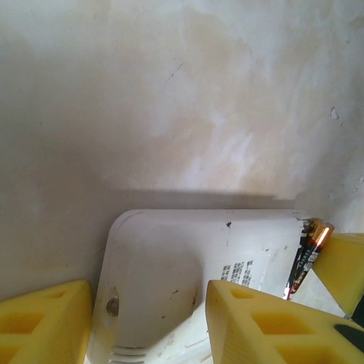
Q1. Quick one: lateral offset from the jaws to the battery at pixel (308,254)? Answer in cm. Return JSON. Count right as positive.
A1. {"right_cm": 7.8}

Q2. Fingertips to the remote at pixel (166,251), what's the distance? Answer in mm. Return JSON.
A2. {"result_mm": 19}

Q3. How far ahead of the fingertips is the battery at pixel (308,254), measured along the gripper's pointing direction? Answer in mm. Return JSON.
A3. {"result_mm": 45}

